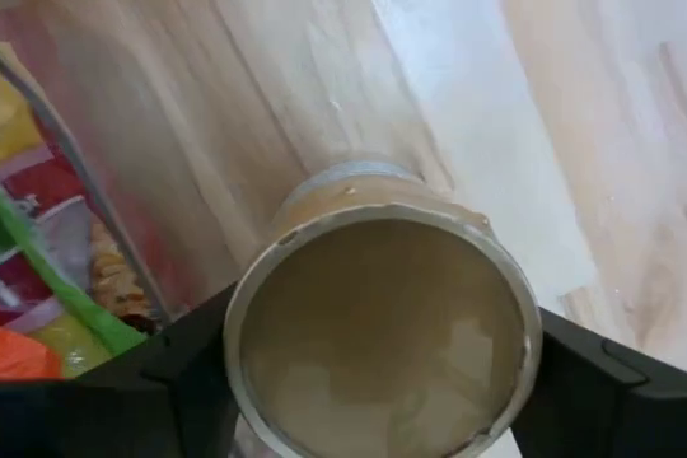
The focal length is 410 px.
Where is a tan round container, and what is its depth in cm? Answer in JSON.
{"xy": [382, 323], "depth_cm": 7.9}
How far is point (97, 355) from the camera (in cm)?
12.2
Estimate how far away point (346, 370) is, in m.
0.08
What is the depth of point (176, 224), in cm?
18.2
